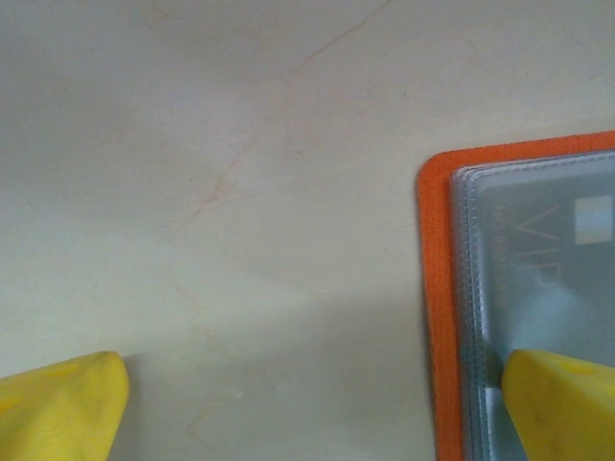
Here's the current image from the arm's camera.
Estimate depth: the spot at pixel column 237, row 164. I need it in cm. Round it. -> Around 9 cm.
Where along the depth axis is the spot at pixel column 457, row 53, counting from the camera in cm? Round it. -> The spot at pixel column 457, row 53 sits about 9 cm away.
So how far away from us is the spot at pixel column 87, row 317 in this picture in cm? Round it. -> About 10 cm.
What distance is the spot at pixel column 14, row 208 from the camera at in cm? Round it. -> Looks like 9 cm.
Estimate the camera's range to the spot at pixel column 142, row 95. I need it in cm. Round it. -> Close to 9 cm.
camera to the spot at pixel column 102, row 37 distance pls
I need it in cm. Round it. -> Approximately 9 cm.
